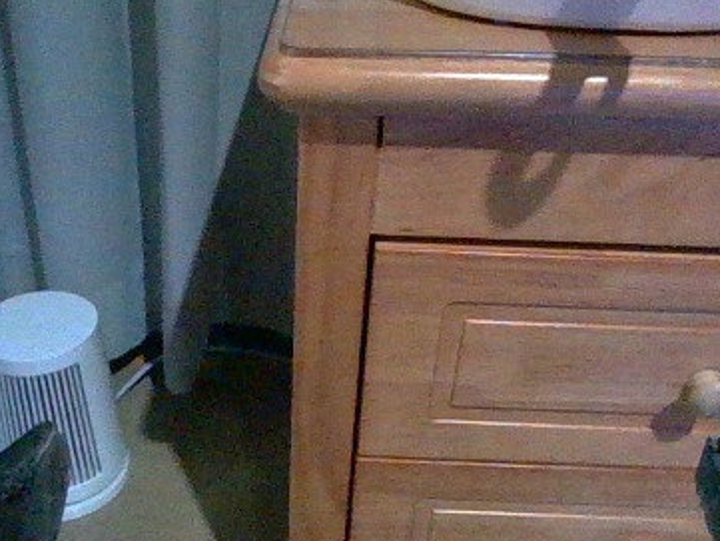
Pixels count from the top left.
Prompt: Quick one: depth of the surface at <633, 262>?
Response: Looks like 16.0 inches.

Prompt: I'm trying to tell which is farther from the camera, the small white ribbed appliance seen at <50, 394> or the surface at <629, 298>.
Response: The small white ribbed appliance seen at <50, 394> is deeper.

Prompt: Need the farther of the surface at <609, 454> and the surface at <715, 514> from the camera.
Response: That would be the surface at <609, 454>.

